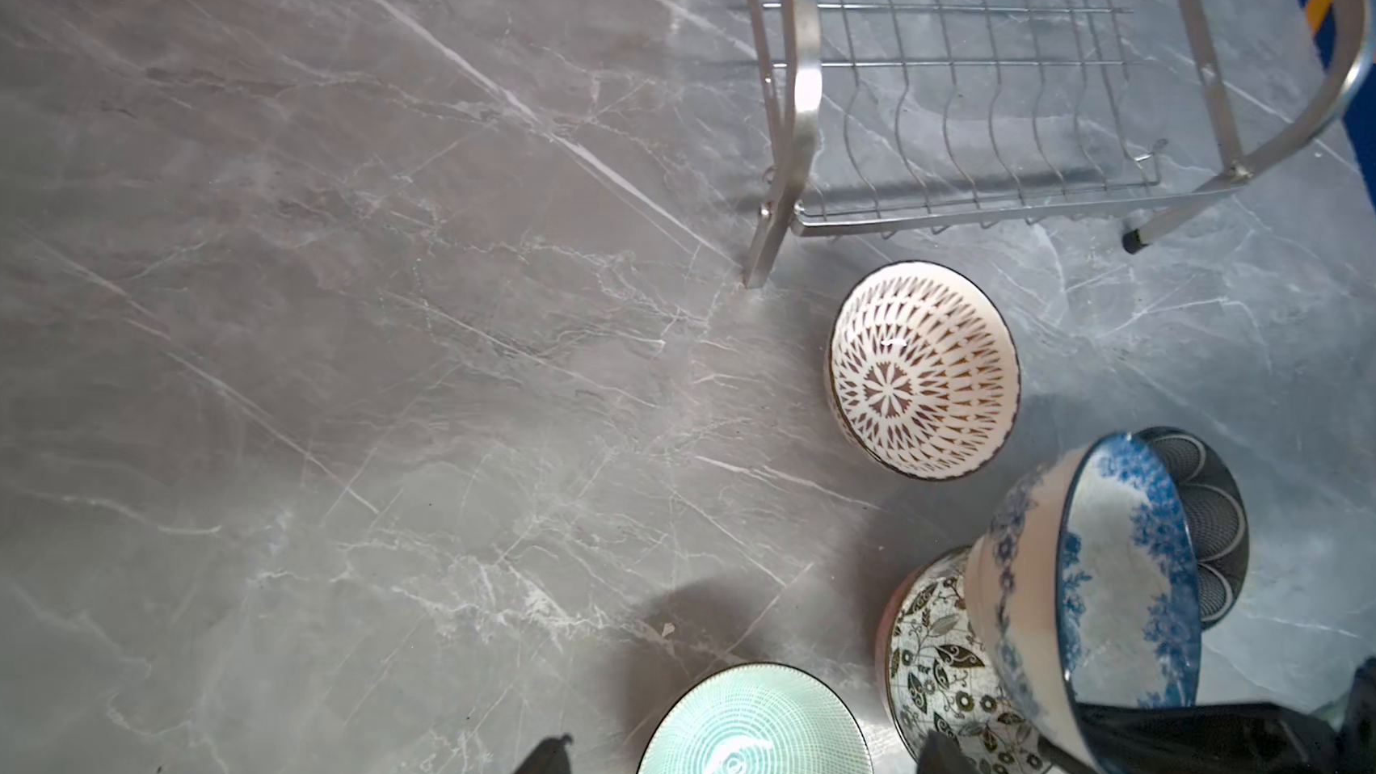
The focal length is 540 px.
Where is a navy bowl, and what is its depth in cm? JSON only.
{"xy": [1209, 520], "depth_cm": 33.8}
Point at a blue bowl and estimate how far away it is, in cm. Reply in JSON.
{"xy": [1115, 569], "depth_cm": 23.9}
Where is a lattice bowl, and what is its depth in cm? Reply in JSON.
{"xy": [923, 367], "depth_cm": 34.0}
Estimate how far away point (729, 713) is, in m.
0.278
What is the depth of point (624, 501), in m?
0.299
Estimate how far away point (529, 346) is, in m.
0.300
